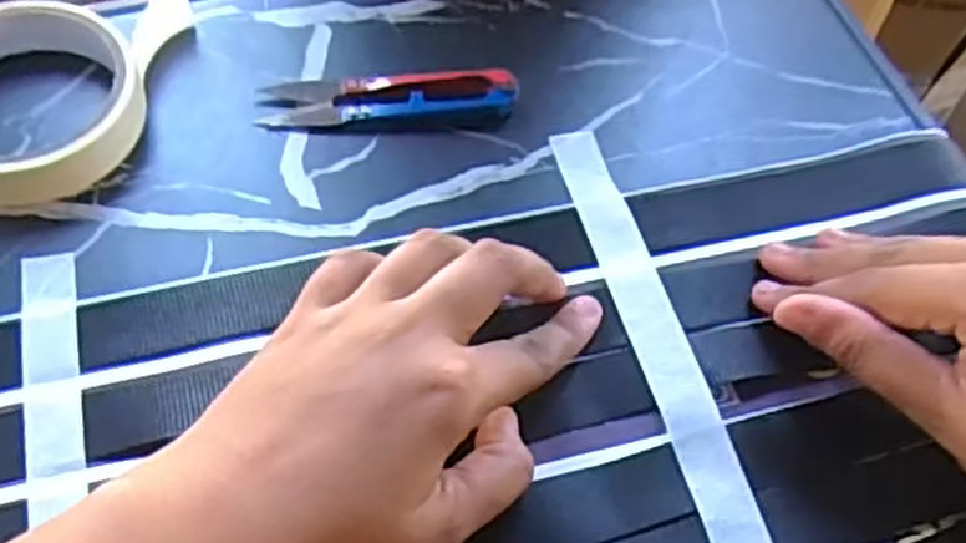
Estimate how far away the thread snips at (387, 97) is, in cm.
37.7
